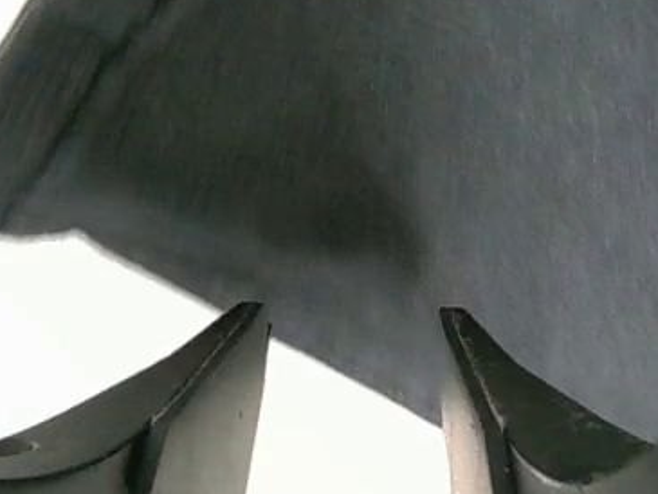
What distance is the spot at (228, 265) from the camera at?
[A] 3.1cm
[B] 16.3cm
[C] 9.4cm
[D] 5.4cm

B

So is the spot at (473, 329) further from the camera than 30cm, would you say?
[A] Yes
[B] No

B

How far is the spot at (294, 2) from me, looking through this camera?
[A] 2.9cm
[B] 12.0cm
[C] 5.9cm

B

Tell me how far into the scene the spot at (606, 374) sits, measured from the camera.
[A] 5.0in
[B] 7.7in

B

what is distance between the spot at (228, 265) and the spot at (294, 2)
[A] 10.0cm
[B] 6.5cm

B

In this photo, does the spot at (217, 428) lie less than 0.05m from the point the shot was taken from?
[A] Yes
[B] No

B

